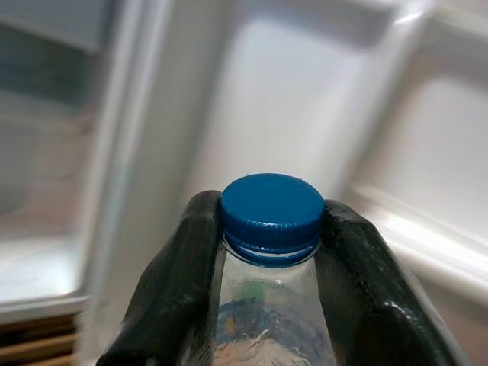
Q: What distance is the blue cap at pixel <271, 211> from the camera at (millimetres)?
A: About 79mm
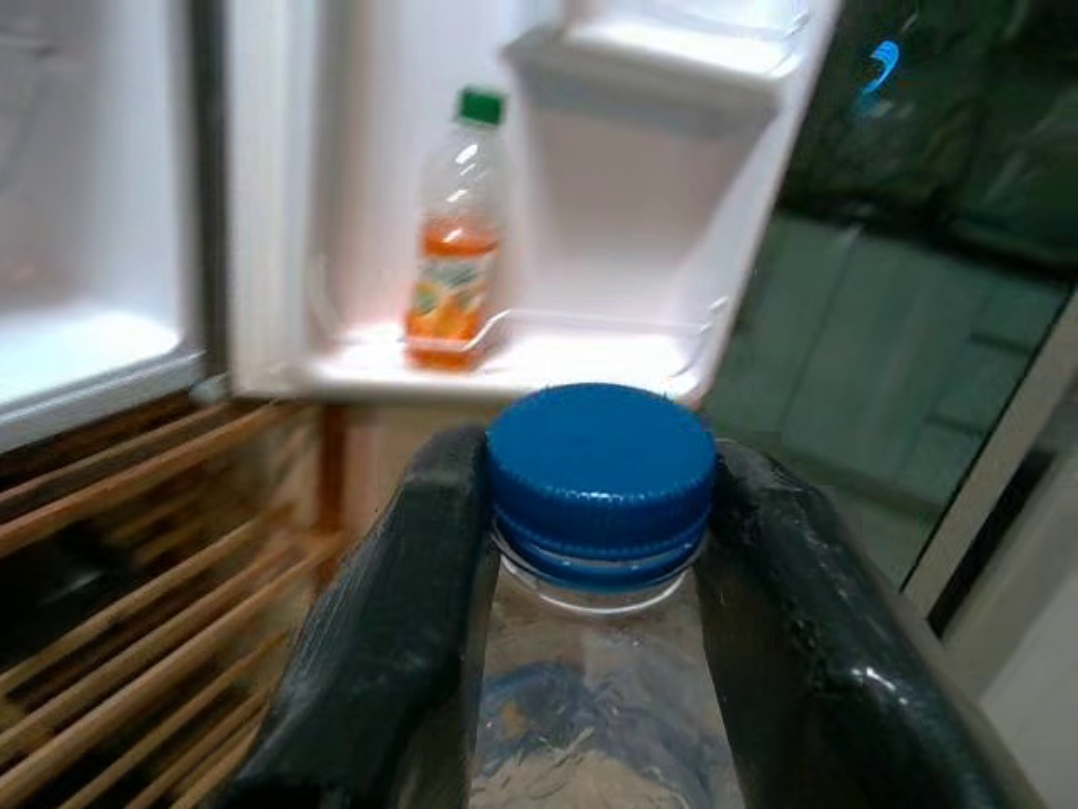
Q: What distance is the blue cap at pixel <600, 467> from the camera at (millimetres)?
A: About 78mm
